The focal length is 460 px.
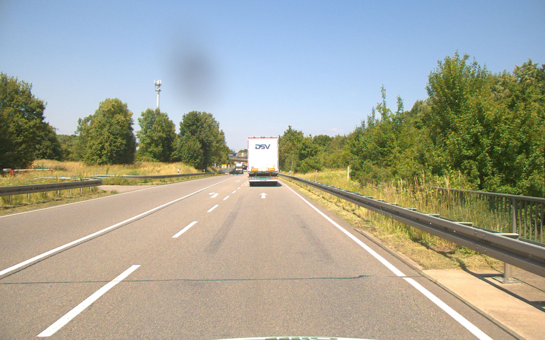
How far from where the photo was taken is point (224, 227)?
1162 cm

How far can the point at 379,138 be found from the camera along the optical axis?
2731cm

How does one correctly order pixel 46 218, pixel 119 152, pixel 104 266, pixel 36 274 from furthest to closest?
pixel 119 152
pixel 46 218
pixel 104 266
pixel 36 274

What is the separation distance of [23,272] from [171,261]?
6.93ft

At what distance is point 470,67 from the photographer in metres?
17.0

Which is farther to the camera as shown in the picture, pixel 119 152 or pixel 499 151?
pixel 119 152

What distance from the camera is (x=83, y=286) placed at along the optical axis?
19.1ft

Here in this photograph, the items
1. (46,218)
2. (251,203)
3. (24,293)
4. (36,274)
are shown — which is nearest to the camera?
(24,293)

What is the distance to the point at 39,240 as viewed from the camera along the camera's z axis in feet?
31.0

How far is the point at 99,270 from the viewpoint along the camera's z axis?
678 centimetres

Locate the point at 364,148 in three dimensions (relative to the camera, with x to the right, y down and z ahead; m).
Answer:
(5.67, -1.13, 29.70)

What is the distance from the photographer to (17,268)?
22.5 feet

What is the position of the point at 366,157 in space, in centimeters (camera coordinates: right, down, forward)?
(641, -68, 3275)

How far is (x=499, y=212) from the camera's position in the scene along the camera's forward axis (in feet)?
22.9

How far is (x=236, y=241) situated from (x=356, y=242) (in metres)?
2.50

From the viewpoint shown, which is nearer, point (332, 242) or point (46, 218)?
point (332, 242)

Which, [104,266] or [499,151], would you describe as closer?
[104,266]

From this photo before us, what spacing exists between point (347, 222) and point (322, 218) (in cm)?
109

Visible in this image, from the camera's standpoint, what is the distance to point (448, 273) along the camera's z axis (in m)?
6.49

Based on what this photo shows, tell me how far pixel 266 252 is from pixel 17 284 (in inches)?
156

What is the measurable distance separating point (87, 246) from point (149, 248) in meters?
1.21

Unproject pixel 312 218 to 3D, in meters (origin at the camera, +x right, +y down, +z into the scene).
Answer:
(1.10, 1.51, 14.08)

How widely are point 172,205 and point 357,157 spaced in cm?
1854
